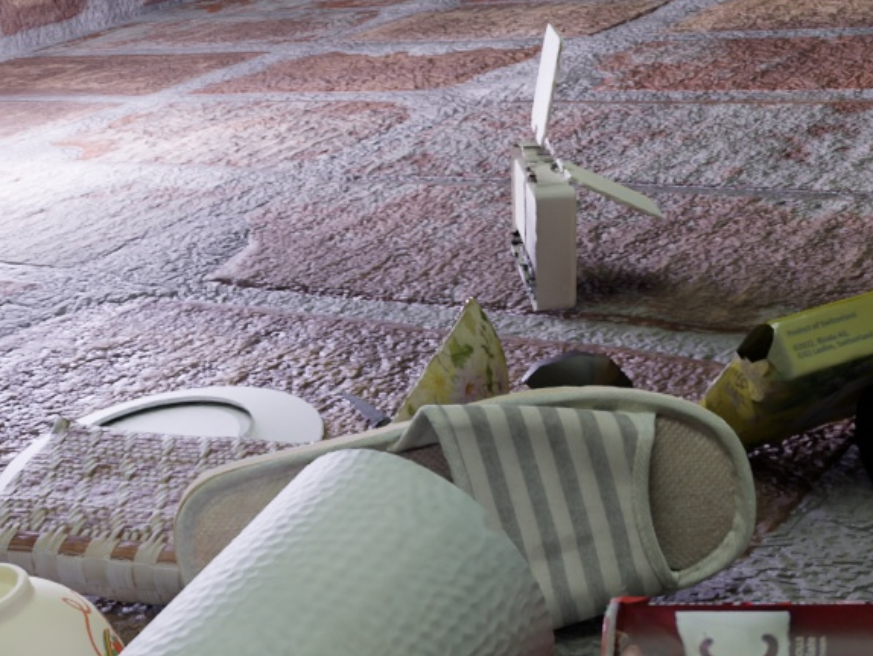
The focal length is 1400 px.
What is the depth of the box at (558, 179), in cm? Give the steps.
Edge pixels: (549, 26), (659, 218)
Real size ≈ 16.4 cm
Size in pixels = √((659 - 549)² + (218 - 26)²) = 221 px
Depth = focal length × real size / size in pixels = 1400 × 16.4 / 221 = 103.9 cm
